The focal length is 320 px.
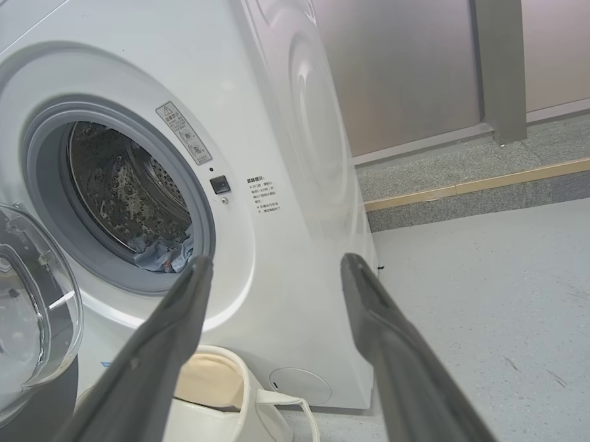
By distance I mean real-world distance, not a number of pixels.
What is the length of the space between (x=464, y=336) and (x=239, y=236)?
20.12 inches

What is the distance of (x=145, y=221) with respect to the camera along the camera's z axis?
645 mm

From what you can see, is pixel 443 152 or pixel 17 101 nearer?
pixel 17 101

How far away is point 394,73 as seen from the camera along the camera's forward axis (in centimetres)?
112.6

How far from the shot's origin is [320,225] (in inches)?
18.26

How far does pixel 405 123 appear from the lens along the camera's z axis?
1.202 meters

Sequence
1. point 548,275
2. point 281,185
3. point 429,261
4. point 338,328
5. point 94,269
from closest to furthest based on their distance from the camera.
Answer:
point 281,185 < point 338,328 < point 94,269 < point 548,275 < point 429,261

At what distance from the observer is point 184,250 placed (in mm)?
589

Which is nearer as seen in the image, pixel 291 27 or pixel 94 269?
pixel 291 27

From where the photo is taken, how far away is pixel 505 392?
541mm

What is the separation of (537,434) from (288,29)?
0.691 meters

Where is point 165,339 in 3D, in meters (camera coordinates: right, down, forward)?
(-0.031, 0.028, 0.075)

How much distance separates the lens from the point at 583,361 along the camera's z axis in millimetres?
542

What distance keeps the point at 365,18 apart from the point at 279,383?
1.103 metres

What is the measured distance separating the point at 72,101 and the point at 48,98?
4.0 cm

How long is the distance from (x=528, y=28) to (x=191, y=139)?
115.1cm

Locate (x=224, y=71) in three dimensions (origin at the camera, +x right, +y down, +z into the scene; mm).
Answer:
(-75, -157, 333)

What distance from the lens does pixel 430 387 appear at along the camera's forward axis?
68 mm

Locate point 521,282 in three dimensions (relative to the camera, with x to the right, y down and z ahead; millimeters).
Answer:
(499, 136, 733)

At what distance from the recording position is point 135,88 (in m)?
0.378

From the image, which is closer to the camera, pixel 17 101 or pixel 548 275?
pixel 17 101

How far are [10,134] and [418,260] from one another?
0.928m

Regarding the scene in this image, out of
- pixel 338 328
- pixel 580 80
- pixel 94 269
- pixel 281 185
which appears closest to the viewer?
pixel 281 185
